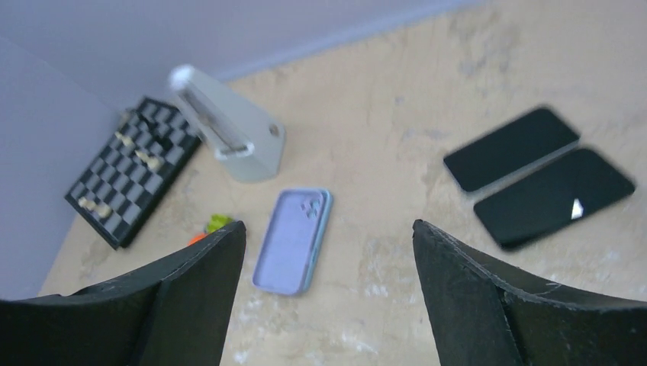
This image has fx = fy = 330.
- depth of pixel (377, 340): 0.373m
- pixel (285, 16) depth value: 0.648m
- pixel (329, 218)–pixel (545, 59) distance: 0.371m
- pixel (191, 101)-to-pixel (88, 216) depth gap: 0.250m
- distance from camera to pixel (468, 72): 0.494m
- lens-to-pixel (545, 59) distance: 0.451m
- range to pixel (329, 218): 0.475m
